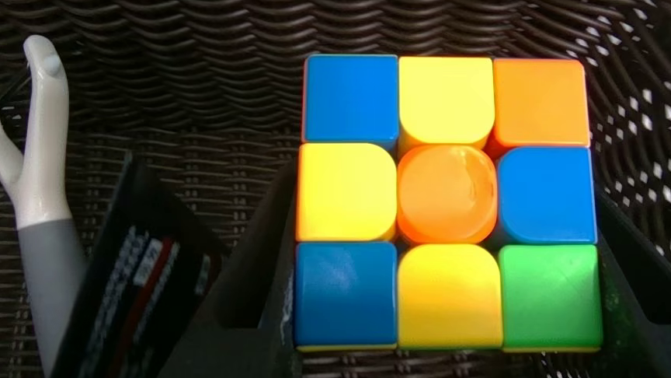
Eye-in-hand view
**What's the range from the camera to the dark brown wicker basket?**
15.4 centimetres

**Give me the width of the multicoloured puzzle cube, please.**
6.0 centimetres

